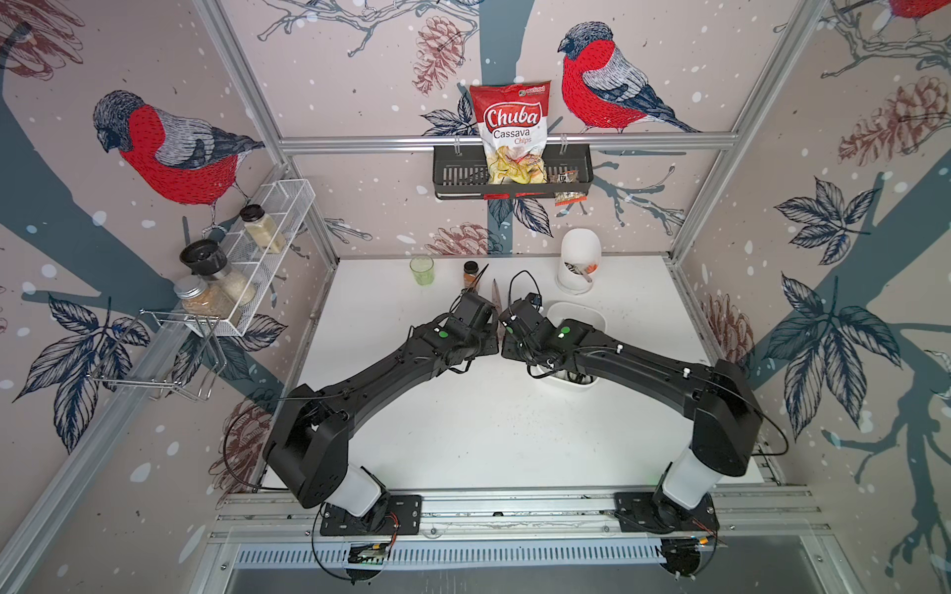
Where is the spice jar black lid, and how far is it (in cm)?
(258, 223), 74.2 cm
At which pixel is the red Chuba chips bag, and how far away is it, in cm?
(512, 122), 82.6 cm
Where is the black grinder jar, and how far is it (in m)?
(233, 282), 0.681 m
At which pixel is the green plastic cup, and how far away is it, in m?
(423, 267), 1.134 m
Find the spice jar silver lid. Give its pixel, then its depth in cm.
(220, 306), 63.5 cm
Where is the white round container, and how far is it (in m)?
(582, 246), 1.074 m
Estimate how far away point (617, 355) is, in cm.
53.8
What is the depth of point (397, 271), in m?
1.22
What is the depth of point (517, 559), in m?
0.70
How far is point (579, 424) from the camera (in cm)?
86.9
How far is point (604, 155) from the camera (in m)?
1.02
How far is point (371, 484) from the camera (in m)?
0.61
